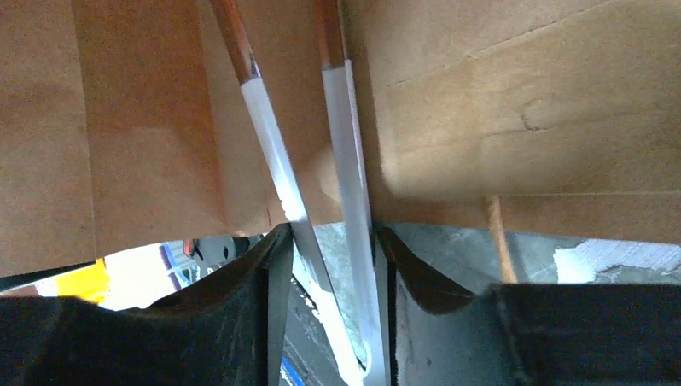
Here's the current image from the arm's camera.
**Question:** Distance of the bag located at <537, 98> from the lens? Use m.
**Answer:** Approximately 0.099 m

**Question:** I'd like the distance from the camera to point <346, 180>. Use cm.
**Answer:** Approximately 14.3 cm

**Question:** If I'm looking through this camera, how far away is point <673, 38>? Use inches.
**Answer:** Approximately 3.0 in

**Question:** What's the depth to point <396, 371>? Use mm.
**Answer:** Approximately 89 mm

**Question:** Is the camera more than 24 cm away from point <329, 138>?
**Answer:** No

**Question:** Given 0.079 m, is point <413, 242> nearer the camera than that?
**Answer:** No

